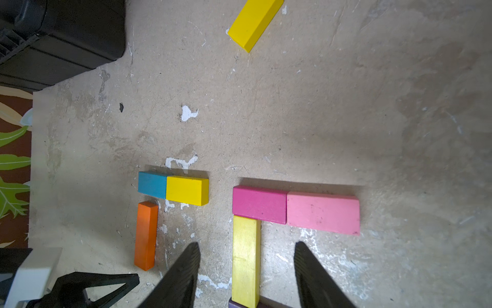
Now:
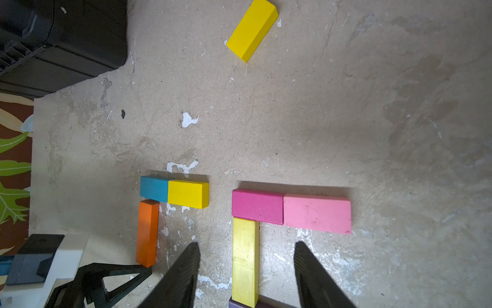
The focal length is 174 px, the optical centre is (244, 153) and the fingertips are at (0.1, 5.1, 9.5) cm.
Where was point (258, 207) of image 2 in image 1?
[260, 205]
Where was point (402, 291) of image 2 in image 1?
[413, 297]
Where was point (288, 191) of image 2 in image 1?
[291, 188]
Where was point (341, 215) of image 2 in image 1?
[349, 215]
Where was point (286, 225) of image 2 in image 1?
[290, 225]
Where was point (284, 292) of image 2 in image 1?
[286, 294]
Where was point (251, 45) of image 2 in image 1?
[254, 34]
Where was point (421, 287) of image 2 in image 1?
[435, 293]
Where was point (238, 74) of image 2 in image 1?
[240, 65]
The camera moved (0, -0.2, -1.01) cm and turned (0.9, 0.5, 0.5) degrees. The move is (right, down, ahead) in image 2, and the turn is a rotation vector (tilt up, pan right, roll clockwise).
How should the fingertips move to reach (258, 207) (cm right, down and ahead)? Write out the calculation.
Same point in image 1: (260, 205)
Lens distortion: small
Without the rotation = (260, 205) rotated by (-0.9, -0.5, -0.5) degrees = (259, 208)
Shift in x = 259 − 258 = 1 px, too small to triangulate
Depth ≈ 18.9 cm
Right of the camera ≈ 1.6 cm
Down from the camera ≈ 5.5 cm
Offset = (right, down, depth) − fingertips = (1.6, 5.5, 18.9) − (0.1, 5.1, 9.5) = (1.5, 0.4, 9.4) cm
Between the fingers? no
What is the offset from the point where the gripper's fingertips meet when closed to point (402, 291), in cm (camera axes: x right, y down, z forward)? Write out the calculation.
Same point in image 1: (413, 297)
Lens distortion: small
Without the rotation = (413, 297) rotated by (-0.9, -0.5, -0.5) degrees = (414, 299)
Shift in x = 414 − 402 = 12 px
Pixels from centre = 414 − 244 = 170 px
Depth = (focal length × move right − pixels from centre × move ahead) / shift = (174 × 0 − 170 × (-1.01)) / 12 = (0 − (-171.7)) / 12 = 171.7 / 12 = 14.3 cm
Right of the camera ≈ 13.1 cm
Down from the camera ≈ 10.7 cm
Offset = (right, down, depth) − fingertips = (13.1, 10.7, 14.3) − (0.1, 5.1, 9.5) = (13.0, 5.6, 4.8) cm
Between the fingers? no
